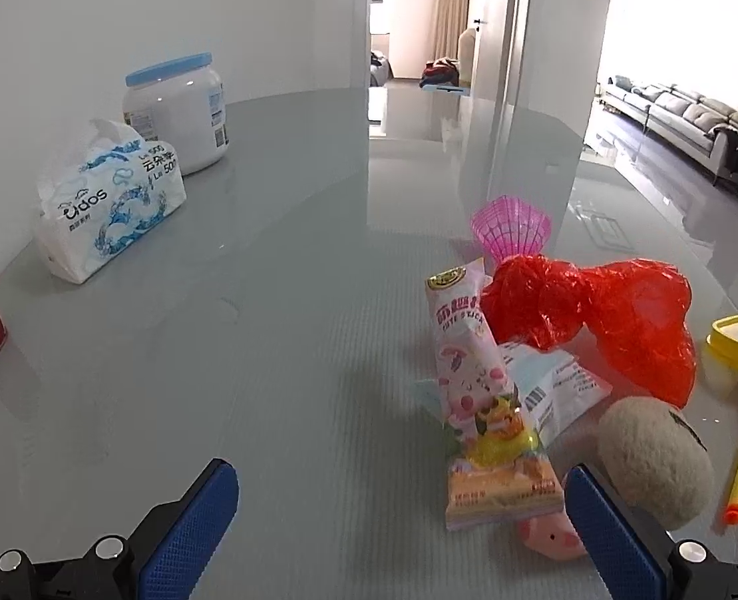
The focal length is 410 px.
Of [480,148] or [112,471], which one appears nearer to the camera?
[112,471]

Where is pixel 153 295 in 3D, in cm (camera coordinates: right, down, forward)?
(-17.7, -0.8, 30.2)

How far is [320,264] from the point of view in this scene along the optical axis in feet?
1.074

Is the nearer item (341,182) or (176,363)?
(176,363)

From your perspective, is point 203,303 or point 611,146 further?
point 611,146

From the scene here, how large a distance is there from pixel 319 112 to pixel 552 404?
73.0 centimetres

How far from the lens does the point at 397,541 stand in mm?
160

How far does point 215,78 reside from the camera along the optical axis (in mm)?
471

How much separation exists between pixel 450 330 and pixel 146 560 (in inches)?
5.73

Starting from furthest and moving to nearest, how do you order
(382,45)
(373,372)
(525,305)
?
(382,45) → (373,372) → (525,305)

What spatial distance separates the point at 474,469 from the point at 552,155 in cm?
59.2

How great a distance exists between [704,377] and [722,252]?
9.026ft

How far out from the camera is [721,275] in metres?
1.735

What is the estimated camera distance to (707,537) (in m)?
0.136

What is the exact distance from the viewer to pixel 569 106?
1863 mm

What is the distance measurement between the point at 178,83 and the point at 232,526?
50.2cm

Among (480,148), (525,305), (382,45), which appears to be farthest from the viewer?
(382,45)

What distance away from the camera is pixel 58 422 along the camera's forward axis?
205 mm

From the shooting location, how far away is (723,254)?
1.938 meters

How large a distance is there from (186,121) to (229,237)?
220 millimetres

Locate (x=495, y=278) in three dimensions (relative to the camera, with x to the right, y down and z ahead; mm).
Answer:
(72, -13, 226)

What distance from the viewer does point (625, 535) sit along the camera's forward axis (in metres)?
0.063

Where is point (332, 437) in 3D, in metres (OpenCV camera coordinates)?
(-0.020, 0.071, 0.205)
